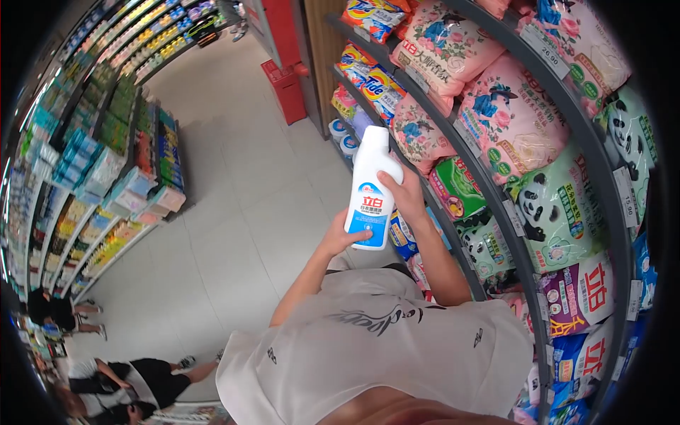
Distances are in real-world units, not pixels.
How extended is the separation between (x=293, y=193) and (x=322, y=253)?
1.39m

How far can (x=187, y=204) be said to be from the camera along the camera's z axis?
5.731 feet

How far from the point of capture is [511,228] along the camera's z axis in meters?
0.41

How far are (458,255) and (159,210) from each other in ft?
6.66

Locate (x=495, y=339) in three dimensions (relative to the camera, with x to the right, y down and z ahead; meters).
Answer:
(0.200, 0.148, 0.176)

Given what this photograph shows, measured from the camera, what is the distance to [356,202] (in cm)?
40.8

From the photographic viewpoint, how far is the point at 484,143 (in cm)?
39.4

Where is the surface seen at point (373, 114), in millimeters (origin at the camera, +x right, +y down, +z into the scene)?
(182, -448, 860)

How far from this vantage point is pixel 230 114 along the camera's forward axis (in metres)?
2.01

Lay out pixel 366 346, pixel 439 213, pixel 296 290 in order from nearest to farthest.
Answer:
1. pixel 366 346
2. pixel 296 290
3. pixel 439 213

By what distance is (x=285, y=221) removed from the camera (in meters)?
1.72

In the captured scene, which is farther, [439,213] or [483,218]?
[439,213]

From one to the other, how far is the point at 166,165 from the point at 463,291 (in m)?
1.96

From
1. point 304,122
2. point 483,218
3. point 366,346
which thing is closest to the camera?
point 366,346

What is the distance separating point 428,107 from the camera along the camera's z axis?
496 mm

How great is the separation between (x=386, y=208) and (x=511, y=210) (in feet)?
1.08

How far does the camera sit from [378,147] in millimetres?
354

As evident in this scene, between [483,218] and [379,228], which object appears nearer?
[379,228]

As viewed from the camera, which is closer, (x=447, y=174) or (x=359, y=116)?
(x=447, y=174)

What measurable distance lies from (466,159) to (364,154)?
0.999 feet

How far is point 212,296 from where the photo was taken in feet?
5.16

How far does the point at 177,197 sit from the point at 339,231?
164.2 cm

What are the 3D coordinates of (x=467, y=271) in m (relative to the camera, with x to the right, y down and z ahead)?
(0.542, 0.211, 0.721)
